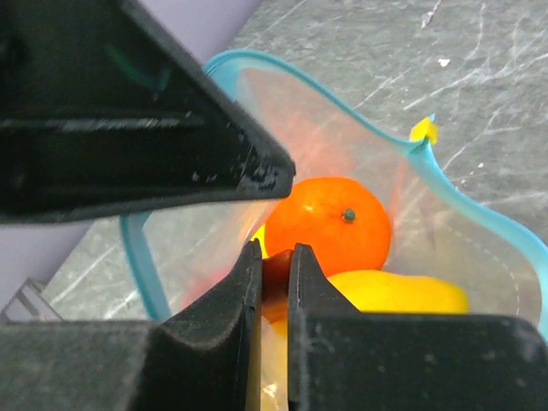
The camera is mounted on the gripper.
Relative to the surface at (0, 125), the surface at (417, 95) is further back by 31.3 cm.
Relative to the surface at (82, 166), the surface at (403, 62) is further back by 32.7 cm.
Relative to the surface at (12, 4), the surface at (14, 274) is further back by 42.8 cm.
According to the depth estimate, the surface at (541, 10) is 38.8 cm from the camera.
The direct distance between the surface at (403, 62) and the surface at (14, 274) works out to 52.8 cm.
